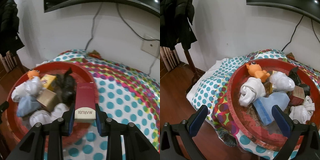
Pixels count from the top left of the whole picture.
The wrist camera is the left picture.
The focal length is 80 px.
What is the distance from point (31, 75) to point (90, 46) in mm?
334

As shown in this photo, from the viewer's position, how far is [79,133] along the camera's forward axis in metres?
0.12

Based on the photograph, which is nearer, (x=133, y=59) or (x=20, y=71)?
(x=133, y=59)

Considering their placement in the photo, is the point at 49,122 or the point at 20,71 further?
the point at 20,71

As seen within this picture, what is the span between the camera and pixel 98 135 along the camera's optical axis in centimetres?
13.8

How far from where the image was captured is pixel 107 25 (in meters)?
0.27

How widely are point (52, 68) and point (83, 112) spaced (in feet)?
0.93

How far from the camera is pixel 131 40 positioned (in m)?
0.25

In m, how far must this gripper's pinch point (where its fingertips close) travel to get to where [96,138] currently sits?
0.10

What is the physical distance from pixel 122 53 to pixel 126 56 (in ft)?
0.09

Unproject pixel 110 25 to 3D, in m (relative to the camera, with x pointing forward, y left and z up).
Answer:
(0.260, -0.133, 0.257)

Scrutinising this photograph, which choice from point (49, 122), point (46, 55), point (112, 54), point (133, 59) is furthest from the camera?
point (46, 55)

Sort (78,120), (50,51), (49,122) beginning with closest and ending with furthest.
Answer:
(78,120), (49,122), (50,51)

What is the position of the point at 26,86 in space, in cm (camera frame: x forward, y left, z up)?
(16.2, 14.1, -1.5)

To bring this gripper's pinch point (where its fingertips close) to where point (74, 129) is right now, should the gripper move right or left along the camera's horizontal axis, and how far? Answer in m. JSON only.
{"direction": "left", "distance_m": 0.024}

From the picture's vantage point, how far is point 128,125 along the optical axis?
0.179ft

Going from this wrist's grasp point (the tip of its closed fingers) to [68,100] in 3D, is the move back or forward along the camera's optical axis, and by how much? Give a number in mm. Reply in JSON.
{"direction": "forward", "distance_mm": 50}

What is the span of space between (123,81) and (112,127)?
25.0 cm

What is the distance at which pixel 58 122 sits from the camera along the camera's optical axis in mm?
67

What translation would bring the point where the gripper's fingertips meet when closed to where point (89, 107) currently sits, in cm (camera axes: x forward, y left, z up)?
(-3.0, -0.3, 0.8)

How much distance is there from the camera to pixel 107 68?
12.50 inches

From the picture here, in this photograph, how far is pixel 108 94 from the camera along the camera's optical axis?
223 millimetres

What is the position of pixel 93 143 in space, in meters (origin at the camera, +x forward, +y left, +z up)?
(0.126, -0.028, -0.143)

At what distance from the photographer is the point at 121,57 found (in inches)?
13.01

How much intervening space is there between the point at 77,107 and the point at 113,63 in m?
0.34

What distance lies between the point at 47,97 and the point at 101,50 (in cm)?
34.5

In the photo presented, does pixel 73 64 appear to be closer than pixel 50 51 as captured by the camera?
Yes
